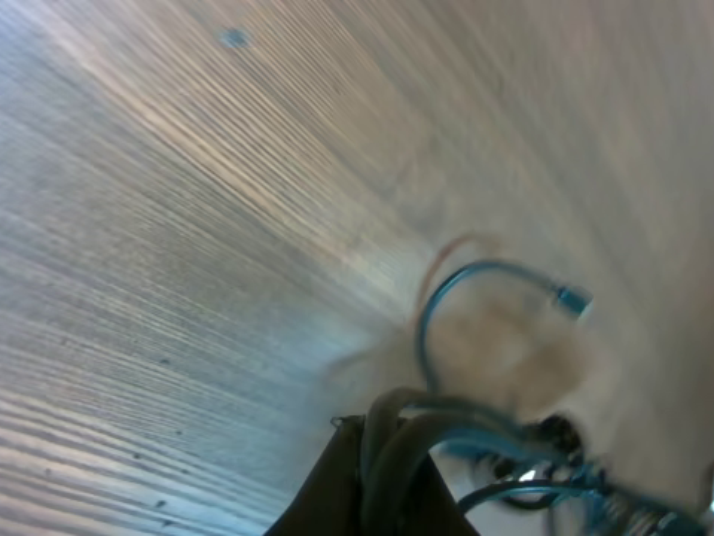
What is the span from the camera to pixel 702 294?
528 millimetres

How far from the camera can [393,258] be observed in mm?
289

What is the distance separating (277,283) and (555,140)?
0.223m

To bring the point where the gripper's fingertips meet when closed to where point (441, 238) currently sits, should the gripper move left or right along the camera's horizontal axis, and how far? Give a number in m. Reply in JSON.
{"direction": "right", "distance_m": 0.050}

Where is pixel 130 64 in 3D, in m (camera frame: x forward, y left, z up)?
(0.197, 0.091, 0.081)

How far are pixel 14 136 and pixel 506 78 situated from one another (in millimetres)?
259

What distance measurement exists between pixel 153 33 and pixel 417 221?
16.5 centimetres

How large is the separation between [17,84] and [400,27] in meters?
0.174

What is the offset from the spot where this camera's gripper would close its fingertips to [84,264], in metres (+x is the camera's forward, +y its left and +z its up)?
(0.111, 0.118, 0.036)

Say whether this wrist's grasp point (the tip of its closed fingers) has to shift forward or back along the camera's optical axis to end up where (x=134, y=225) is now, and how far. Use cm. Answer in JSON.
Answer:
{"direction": "forward", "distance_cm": 11.8}

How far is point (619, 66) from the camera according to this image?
0.351 metres

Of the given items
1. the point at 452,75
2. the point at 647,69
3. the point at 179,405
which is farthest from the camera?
the point at 647,69

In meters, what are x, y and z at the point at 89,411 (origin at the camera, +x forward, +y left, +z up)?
(0.223, 0.121, -0.065)

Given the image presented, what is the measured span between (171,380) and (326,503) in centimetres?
19.9

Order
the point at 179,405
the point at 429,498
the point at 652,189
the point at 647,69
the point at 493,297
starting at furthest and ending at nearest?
1. the point at 652,189
2. the point at 647,69
3. the point at 493,297
4. the point at 179,405
5. the point at 429,498

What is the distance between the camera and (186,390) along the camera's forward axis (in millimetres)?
244

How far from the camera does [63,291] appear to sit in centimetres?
20.5

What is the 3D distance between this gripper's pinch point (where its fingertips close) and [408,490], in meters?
0.032

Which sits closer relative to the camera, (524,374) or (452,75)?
(452,75)

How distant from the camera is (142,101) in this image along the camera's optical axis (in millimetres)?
202

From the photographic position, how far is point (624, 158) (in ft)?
1.261

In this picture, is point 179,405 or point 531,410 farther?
point 531,410

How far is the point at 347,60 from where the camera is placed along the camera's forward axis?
0.242 m

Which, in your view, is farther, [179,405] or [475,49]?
[475,49]

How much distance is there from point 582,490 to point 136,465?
1.091ft

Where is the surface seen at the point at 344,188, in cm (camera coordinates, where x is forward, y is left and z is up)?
(26.0, 0.7, 4.3)

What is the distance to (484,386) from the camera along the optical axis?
36.6 cm
